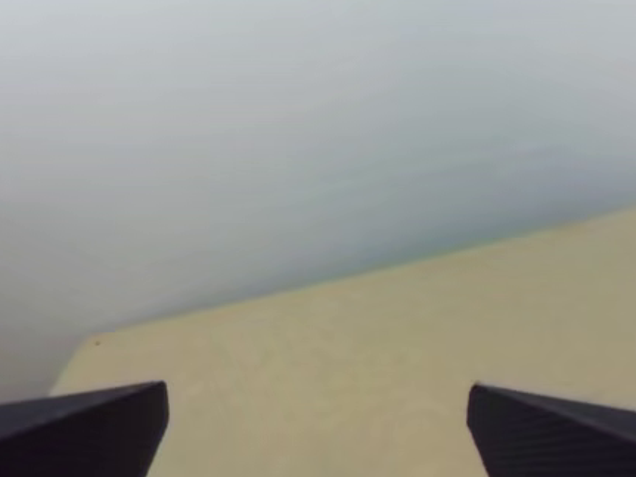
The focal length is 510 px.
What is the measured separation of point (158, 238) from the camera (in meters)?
0.571

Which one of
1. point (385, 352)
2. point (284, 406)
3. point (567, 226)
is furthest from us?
point (567, 226)

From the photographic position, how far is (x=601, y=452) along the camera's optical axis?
60 millimetres

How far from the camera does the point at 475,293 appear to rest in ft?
1.332

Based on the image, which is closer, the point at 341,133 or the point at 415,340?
the point at 415,340

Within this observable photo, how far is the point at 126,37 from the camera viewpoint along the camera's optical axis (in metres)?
0.506

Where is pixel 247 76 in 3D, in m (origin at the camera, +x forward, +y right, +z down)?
(0.539, -0.078, -0.180)

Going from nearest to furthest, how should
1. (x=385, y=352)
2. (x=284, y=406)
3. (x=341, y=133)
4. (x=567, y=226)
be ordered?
(x=284, y=406) < (x=385, y=352) < (x=567, y=226) < (x=341, y=133)

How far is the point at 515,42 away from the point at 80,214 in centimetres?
56.6

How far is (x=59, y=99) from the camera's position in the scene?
0.511m

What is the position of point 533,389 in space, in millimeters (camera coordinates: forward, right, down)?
(275, 129, 88)

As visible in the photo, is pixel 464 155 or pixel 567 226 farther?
pixel 464 155

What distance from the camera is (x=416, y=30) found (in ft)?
1.809

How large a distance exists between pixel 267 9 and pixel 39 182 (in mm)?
328

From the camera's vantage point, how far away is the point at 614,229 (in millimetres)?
469

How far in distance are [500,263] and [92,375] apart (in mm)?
378

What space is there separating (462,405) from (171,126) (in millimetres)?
424

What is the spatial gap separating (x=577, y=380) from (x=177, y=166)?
1.491 feet

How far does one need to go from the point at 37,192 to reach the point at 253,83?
0.925ft

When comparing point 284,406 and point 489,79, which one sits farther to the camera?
point 489,79

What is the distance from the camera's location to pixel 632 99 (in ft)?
2.015

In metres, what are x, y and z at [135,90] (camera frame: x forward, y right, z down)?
(0.524, -0.202, -0.166)

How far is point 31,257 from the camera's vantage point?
552 mm
